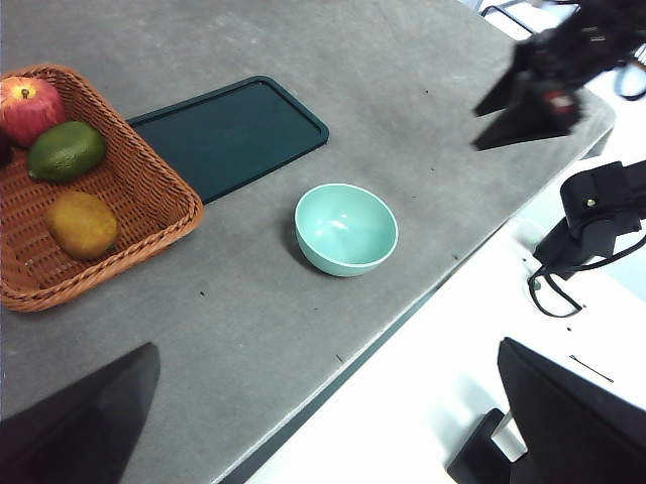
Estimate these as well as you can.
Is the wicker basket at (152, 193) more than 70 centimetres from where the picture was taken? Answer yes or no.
No
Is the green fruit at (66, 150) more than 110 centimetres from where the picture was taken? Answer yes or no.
No
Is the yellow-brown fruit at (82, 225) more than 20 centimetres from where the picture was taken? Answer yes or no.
Yes
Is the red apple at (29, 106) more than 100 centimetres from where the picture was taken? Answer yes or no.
No
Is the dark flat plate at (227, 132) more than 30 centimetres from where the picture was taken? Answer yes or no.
Yes
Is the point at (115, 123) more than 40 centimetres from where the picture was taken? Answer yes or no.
Yes
